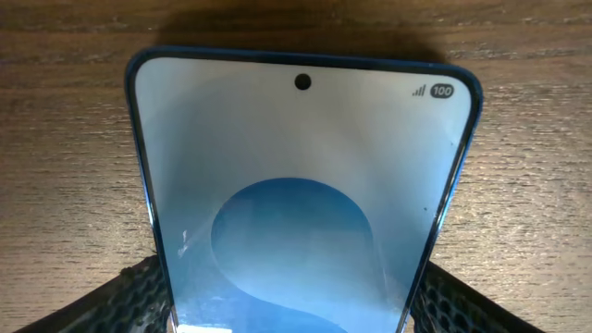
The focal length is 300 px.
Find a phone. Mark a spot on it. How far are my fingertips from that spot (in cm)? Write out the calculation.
Where the fingertips would meet: at (293, 273), depth ~ 9.5 cm
Phone: at (302, 147), depth ~ 5.6 cm
Ahead = object depth - fingertip depth = 5.6 - 9.5 = -3.9 cm
Right of the fingertips ~ 0.2 cm
Down from the fingertips ~ -3.7 cm
Distance = sqrt(ahead**2 + right**2 + down**2) = sqrt((-3.9)**2 + 0.2**2 + (-3.7)**2) = 5.4 cm
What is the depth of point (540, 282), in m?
0.098
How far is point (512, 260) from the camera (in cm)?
9.4
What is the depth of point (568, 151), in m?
0.077
